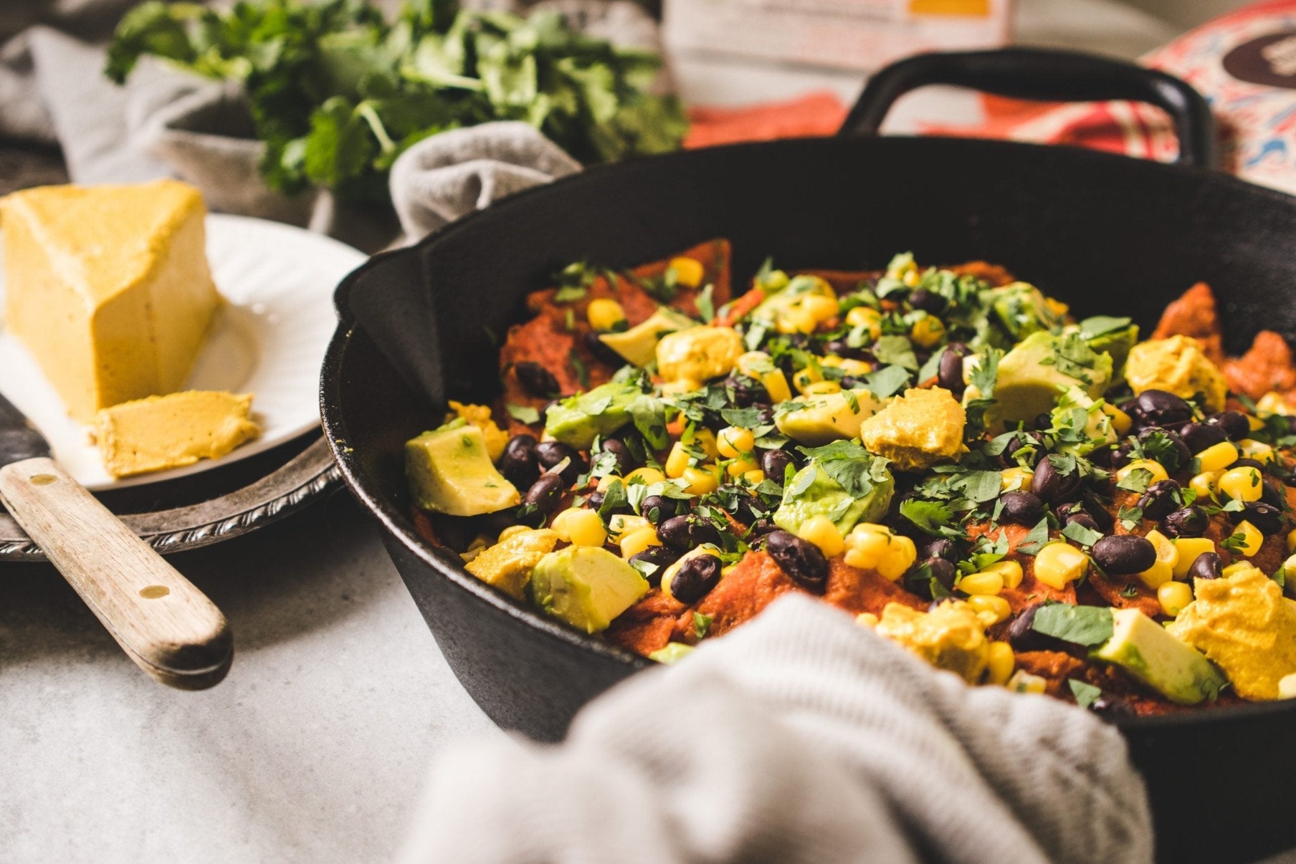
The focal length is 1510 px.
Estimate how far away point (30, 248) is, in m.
0.43
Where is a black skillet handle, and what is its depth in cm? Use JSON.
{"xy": [1042, 87], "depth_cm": 45.9}
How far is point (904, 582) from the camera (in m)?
0.33
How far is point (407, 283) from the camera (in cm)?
37.2
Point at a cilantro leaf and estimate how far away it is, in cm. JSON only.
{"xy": [1074, 623], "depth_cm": 30.8}
